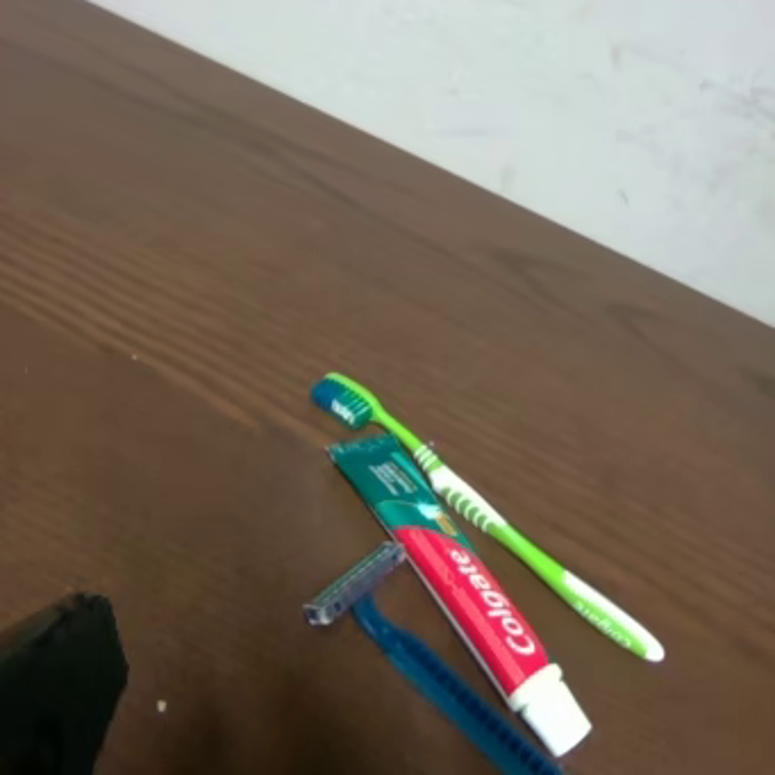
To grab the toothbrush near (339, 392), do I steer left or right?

Left, no doubt.

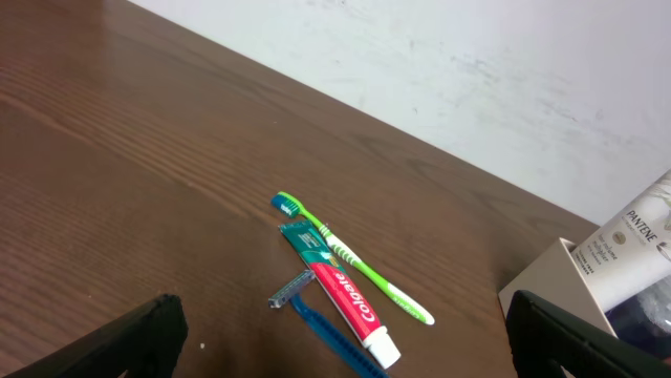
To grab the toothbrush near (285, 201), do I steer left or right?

Left, no doubt.

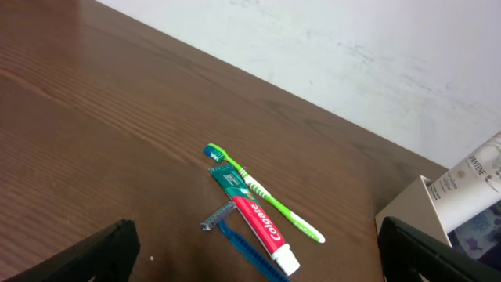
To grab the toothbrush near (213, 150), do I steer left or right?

Left, no doubt.

